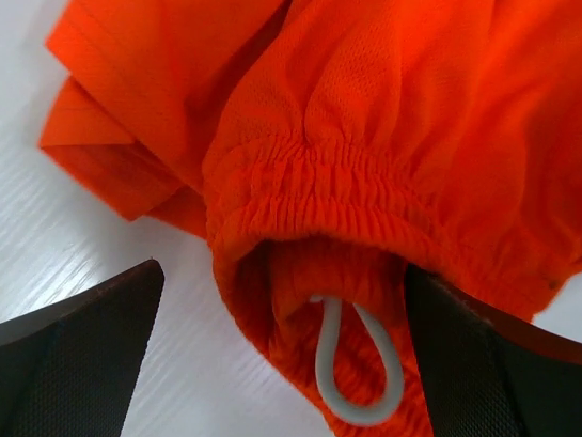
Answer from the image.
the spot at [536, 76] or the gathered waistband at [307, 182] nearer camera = The gathered waistband at [307, 182]
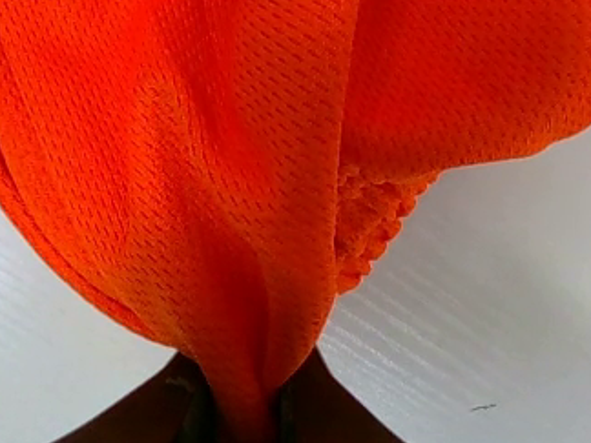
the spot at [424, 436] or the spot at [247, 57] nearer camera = The spot at [247, 57]
